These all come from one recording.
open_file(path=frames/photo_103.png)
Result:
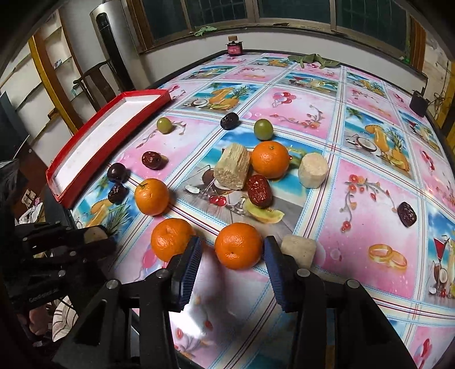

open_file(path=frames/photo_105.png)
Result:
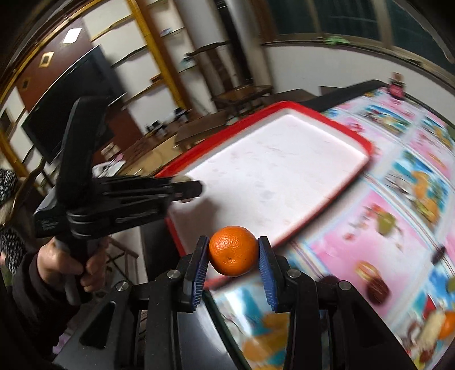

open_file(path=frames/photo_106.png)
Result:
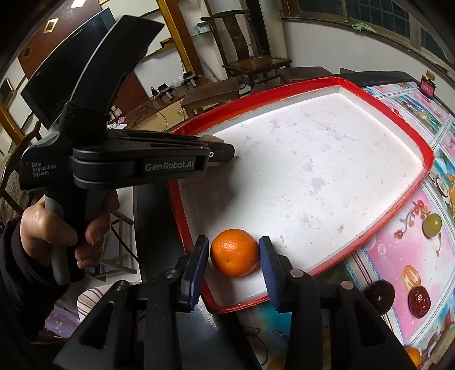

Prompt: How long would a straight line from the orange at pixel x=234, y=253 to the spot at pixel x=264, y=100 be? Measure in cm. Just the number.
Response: 20.3

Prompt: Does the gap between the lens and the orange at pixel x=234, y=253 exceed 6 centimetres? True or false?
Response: True.

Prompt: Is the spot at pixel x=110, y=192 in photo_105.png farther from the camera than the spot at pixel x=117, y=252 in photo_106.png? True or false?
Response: False.

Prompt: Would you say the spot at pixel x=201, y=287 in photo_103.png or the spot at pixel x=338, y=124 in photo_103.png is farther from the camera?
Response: spot at pixel x=338, y=124 in photo_103.png

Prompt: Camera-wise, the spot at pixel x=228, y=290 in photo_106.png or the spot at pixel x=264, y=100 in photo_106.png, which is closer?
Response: spot at pixel x=228, y=290 in photo_106.png

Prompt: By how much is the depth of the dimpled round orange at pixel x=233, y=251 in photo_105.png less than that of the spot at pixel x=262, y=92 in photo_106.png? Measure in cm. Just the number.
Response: 9.8

